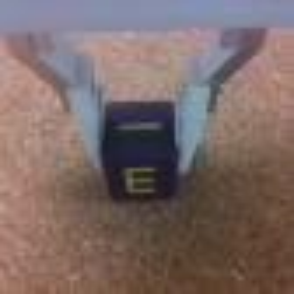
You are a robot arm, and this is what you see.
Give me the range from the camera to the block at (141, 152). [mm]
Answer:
Approximately 169 millimeters
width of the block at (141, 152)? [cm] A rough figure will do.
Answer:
Approximately 3 centimeters
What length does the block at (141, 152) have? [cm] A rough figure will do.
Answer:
Approximately 5 centimeters
